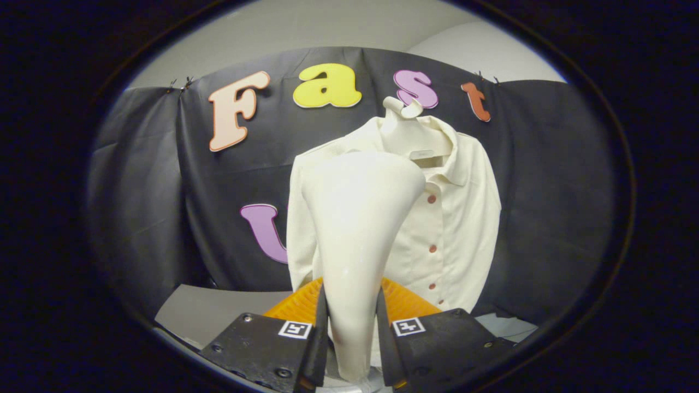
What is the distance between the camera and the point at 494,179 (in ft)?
0.89

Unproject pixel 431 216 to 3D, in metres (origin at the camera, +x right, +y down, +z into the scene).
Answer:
(0.123, 0.024, 0.262)

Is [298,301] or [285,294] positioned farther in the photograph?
[285,294]

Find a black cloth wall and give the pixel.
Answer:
(546, 191)

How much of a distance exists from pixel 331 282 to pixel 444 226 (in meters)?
0.23

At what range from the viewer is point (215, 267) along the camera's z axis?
1.735 ft

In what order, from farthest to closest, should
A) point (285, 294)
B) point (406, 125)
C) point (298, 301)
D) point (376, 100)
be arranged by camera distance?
point (376, 100) → point (285, 294) → point (406, 125) → point (298, 301)

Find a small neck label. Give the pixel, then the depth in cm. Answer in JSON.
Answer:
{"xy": [421, 155], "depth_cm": 25.4}

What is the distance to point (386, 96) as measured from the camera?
1.702ft

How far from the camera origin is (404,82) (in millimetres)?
511

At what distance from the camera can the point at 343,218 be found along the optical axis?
0.12 metres

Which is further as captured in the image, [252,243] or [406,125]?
[252,243]

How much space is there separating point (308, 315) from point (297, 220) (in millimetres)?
192

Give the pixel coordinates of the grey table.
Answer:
(213, 311)

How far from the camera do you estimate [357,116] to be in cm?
53.4

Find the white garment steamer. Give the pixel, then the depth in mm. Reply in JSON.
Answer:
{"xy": [357, 229], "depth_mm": 112}

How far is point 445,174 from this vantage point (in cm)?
24.0

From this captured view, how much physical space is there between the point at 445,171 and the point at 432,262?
17.8cm

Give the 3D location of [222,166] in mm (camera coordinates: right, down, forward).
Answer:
(-467, -154, 503)

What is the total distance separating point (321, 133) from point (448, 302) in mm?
653

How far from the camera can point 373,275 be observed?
0.11 meters

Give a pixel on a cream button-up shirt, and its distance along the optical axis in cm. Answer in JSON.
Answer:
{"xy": [458, 218], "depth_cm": 26.5}

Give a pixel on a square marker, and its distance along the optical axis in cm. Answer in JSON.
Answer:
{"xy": [295, 329], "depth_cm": 5.9}
